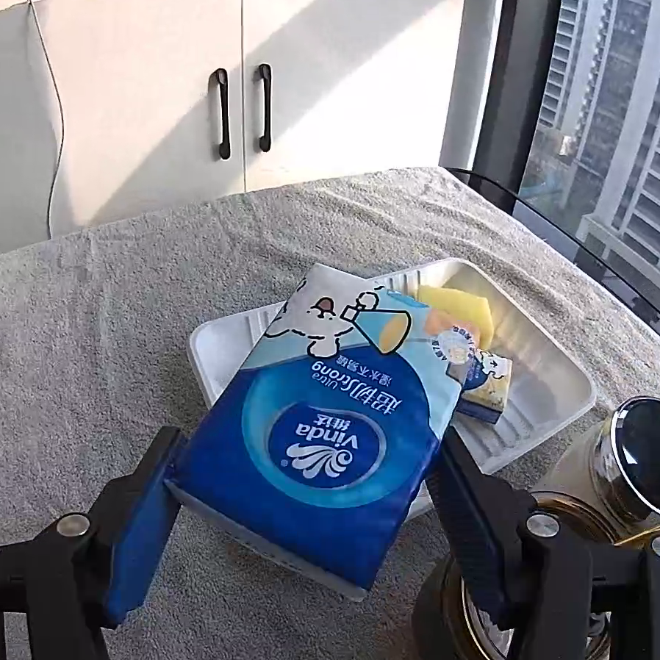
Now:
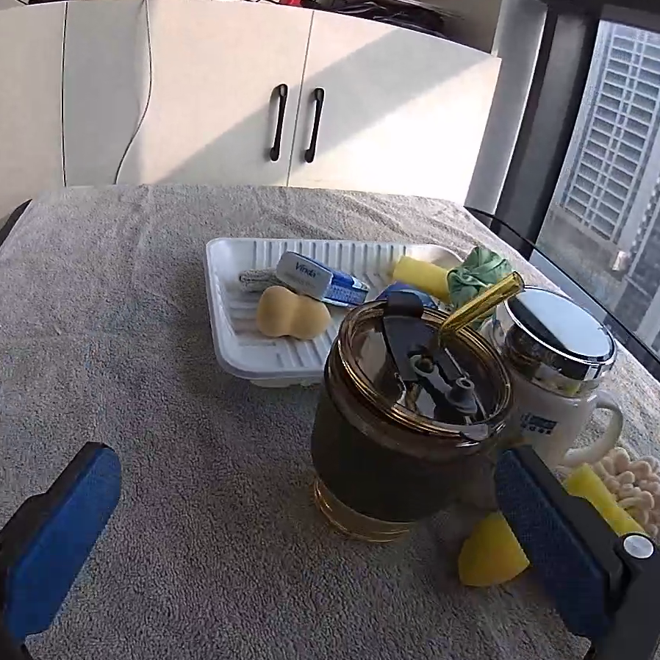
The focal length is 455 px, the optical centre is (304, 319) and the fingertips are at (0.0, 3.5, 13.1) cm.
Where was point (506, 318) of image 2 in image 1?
[610, 466]
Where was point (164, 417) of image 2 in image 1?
[224, 612]
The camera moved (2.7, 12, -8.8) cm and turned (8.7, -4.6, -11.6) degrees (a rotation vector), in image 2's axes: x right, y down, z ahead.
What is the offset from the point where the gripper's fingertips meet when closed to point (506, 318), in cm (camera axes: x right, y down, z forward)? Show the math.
Match in image 1: (610, 466)
Lens distortion: too large to triangulate
Estimated depth ≈ 22.0 cm
Right of the camera ≈ 10.5 cm
Down from the camera ≈ -0.1 cm
Offset = (right, down, depth) - fingertips = (10.5, -0.1, 22.0) - (0.0, 3.5, 13.1) = (10.5, -3.6, 8.9) cm
Between the fingers? no
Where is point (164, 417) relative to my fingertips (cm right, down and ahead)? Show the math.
Match in image 1: (224, 612)
Lens distortion: too large to triangulate
Estimated depth ≈ 27.9 cm
Right of the camera ≈ -9.1 cm
Down from the camera ≈ 6.3 cm
Offset = (right, down, depth) - fingertips = (-9.1, 6.3, 27.9) - (0.0, 3.5, 13.1) = (-9.1, 2.8, 14.8) cm
Between the fingers? no
